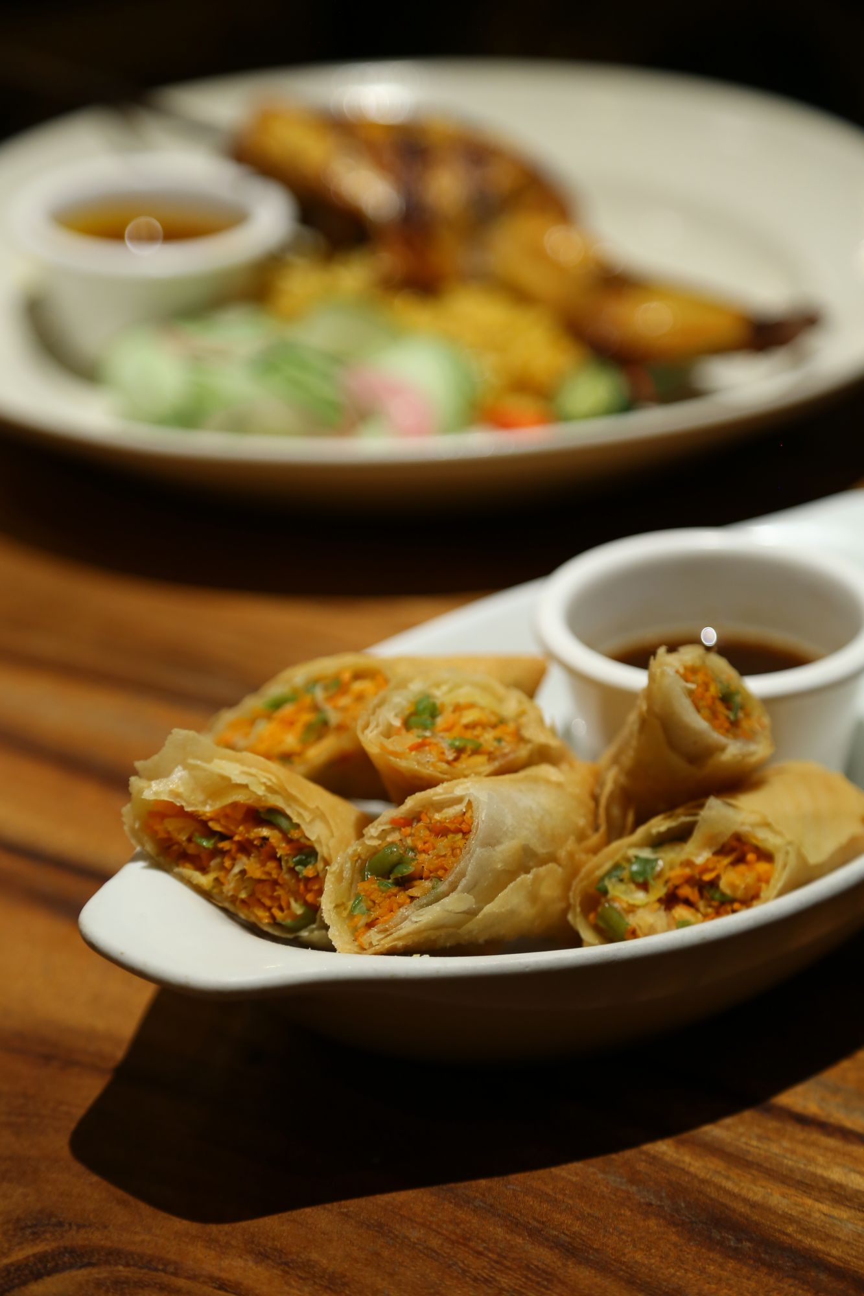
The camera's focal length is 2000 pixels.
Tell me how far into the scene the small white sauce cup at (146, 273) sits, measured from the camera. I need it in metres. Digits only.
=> 0.627
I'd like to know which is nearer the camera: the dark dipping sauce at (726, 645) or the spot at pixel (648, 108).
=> dark dipping sauce at (726, 645)
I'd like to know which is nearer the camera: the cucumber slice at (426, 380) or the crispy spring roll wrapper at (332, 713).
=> crispy spring roll wrapper
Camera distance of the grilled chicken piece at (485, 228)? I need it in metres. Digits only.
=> 0.679
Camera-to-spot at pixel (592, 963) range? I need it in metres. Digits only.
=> 0.336
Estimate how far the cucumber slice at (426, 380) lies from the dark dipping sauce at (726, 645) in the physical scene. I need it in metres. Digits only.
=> 0.196
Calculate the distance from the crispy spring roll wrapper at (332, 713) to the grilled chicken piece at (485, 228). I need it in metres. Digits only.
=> 0.336
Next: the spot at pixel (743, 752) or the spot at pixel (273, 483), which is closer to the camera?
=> spot at pixel (743, 752)
